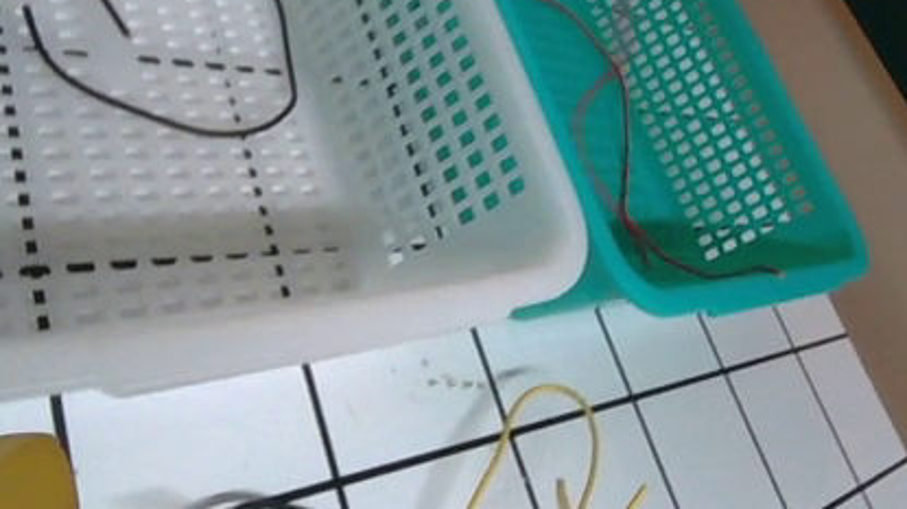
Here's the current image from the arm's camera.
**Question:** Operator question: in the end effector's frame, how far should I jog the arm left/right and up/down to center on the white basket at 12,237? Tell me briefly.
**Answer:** Move the gripper 172 mm left and 87 mm down.

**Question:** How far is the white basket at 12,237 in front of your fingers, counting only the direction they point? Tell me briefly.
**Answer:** Estimated 193 mm.

